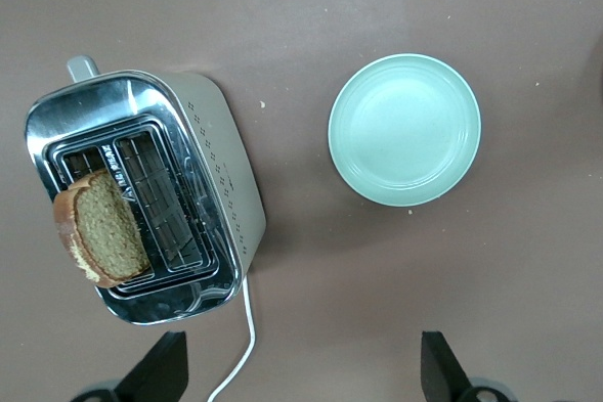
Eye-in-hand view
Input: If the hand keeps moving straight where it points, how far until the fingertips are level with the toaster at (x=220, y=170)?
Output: approx. 25.0 centimeters
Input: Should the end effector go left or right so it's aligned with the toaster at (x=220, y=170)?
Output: left
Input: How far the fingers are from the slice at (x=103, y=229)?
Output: approx. 28.4 centimeters
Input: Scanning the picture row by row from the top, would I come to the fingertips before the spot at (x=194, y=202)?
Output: no
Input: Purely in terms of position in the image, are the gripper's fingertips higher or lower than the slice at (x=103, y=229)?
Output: lower
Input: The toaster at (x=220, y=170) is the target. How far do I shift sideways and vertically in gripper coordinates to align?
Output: 10.4 centimeters left, 6.0 centimeters up
